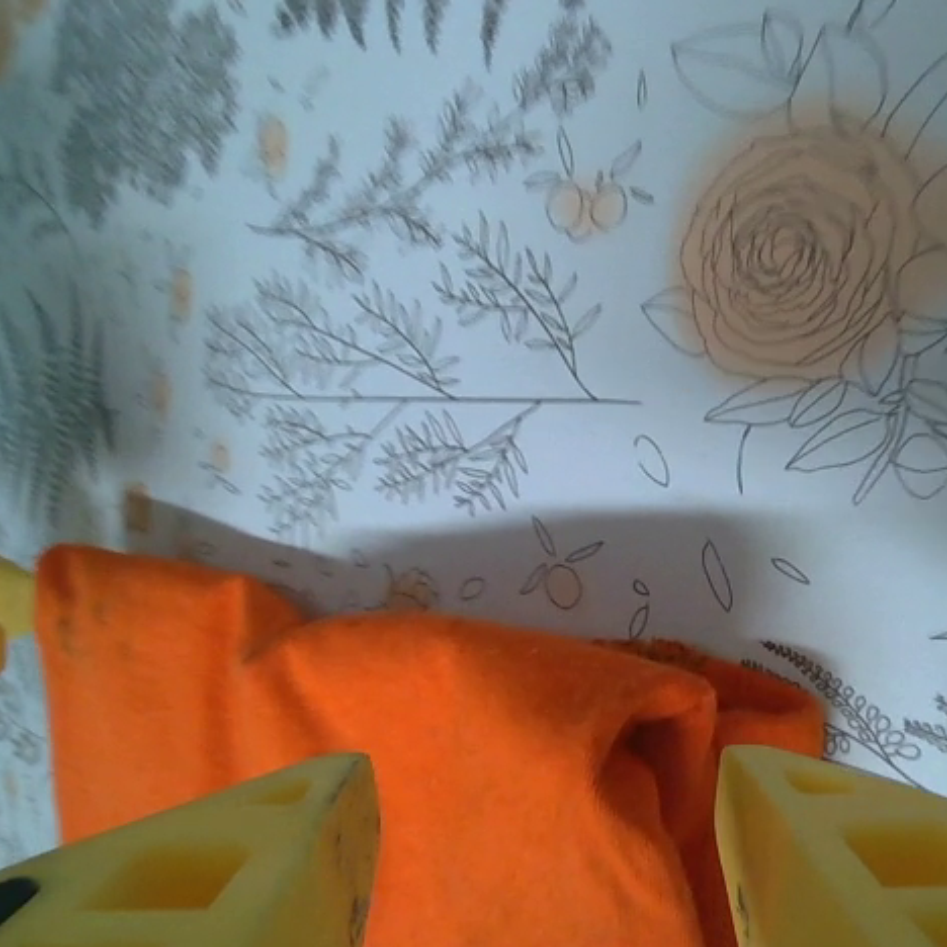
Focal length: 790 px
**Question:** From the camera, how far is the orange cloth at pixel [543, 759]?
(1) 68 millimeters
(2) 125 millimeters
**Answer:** 2

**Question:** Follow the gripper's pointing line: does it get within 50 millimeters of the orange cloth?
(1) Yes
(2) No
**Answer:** 1

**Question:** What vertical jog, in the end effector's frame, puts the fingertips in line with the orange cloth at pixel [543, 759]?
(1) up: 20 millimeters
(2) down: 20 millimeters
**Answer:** 2

